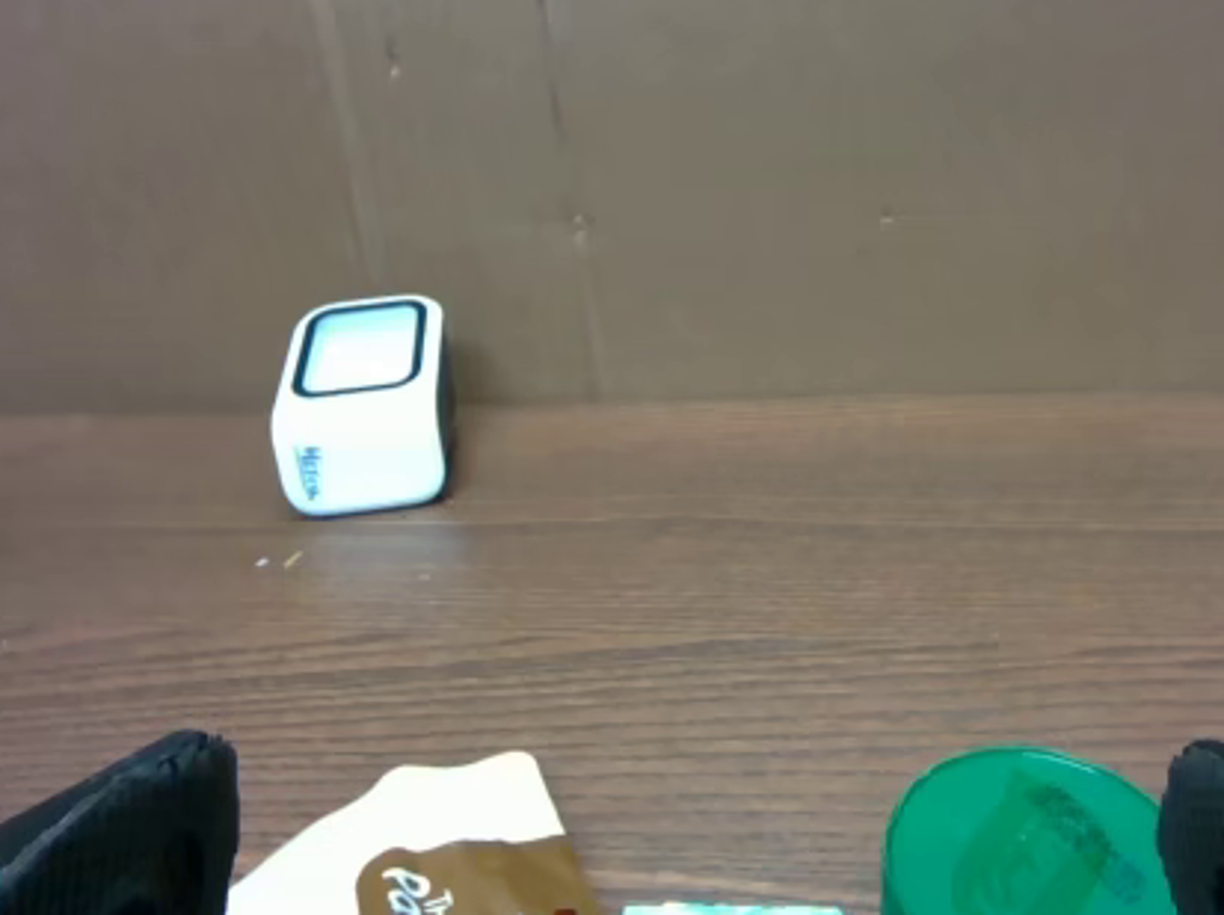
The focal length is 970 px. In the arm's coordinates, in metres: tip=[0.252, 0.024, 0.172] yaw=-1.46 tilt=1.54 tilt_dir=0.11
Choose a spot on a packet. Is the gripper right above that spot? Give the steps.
Packet: pixel (428, 883)
Going straight down, the gripper lands: below the image
Error right in the image ≈ -0.091 m
Error up in the image ≈ 0.114 m
Image right, in the arm's axes = (cos(yaw), sin(yaw)) = (cos(-1.46), sin(-1.46)) = (0.111, -0.994)
Image up, in the arm's axes = (-sin(yaw), cos(yaw)) = (0.994, 0.111)
Move = error right × image right + error up × image up = -0.091 × (0.111, -0.994) + 0.114 × (0.994, 0.111) = (0.103, 0.103) m
Target = tip + move = (0.252, 0.024) + (0.103, 0.103) = (0.355, 0.127) m
Length of the move = √(0.103² + 0.103²) = 0.146 m
Lined up (within 0.02 m)? 0.146 ≥ 0.02, so no
